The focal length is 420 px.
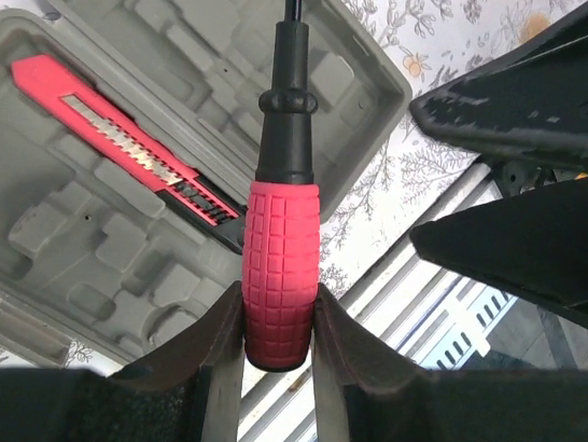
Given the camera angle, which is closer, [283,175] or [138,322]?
[283,175]

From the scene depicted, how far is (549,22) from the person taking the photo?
37.3 cm

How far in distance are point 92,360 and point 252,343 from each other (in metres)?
0.175

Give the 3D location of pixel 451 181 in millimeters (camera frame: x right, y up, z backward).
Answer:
(129, 32, -345)

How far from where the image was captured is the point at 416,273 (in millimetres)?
340

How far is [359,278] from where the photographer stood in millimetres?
319

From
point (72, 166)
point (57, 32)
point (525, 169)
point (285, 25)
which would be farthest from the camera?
point (525, 169)

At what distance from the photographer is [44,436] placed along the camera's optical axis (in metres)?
0.030

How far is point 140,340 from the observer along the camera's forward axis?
245 millimetres

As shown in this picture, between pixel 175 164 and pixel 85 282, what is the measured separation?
84 mm

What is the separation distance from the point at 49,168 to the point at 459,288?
318 mm

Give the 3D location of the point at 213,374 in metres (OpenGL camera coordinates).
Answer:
(-0.014, -0.027, -0.073)

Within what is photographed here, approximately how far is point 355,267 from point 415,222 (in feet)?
0.210

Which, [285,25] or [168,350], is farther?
[285,25]

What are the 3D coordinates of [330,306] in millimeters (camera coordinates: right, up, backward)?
(10, -23, -113)

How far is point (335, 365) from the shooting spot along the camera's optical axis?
0.074m

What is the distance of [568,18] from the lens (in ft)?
0.326

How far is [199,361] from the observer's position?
0.077 meters

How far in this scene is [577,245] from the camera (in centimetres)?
14.2

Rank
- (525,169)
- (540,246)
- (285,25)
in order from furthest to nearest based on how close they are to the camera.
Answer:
(525,169), (540,246), (285,25)

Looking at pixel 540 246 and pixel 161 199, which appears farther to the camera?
pixel 161 199

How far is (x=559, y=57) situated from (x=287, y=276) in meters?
0.085

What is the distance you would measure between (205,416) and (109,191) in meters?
0.193
